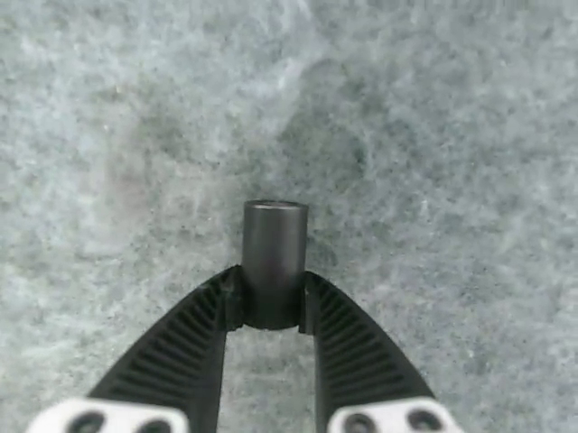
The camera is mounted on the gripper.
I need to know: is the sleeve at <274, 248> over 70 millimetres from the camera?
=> Yes.
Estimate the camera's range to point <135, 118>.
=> 126 millimetres.
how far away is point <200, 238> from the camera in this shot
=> 133 millimetres.
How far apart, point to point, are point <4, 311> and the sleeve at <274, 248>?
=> 100 millimetres.
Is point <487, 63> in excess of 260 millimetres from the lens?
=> No.
